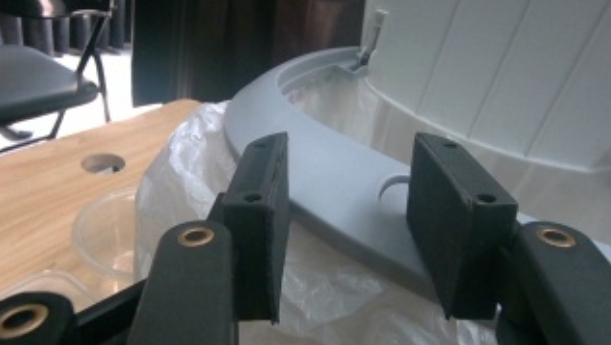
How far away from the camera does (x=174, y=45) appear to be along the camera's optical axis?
151.4cm

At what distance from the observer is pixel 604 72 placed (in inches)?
8.07

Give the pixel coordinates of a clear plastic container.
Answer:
[103,234]

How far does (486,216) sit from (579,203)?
18.8 cm

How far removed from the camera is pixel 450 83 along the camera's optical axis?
0.23 metres

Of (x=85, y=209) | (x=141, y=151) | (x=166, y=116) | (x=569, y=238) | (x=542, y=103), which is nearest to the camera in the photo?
(x=569, y=238)

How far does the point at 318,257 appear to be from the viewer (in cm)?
9.4

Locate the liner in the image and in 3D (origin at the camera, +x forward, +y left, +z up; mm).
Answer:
[338,309], at (91, -7, -29)

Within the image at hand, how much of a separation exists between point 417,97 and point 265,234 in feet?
0.62

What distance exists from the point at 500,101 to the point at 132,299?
216 mm

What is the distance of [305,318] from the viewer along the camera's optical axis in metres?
0.09

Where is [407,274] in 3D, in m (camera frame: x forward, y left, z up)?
(0.086, -0.021, -0.021)

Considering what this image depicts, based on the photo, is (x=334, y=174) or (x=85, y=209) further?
(x=85, y=209)

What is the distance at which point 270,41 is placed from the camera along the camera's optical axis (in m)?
1.54

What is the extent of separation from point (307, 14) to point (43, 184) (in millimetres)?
1150

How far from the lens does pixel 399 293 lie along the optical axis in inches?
3.47

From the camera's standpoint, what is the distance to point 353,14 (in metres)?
1.34

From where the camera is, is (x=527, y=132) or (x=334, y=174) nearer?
(x=334, y=174)

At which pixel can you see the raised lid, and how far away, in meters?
[559, 41], 0.209 meters

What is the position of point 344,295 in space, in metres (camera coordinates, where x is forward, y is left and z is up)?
(0.091, -0.008, -0.027)
